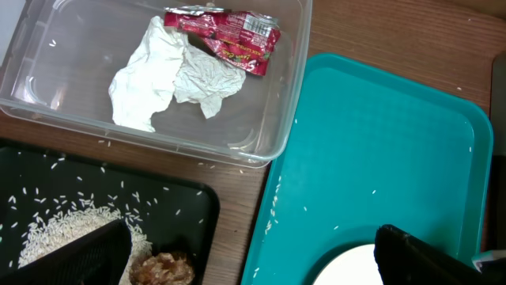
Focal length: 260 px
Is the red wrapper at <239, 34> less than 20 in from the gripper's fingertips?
Yes
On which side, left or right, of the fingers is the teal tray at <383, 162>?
right
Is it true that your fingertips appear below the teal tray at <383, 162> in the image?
Yes
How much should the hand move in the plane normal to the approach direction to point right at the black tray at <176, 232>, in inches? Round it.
left: 4, down: 6
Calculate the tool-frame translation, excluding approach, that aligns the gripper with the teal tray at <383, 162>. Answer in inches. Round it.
right: 7, down: 4
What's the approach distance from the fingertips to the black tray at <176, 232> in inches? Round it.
6
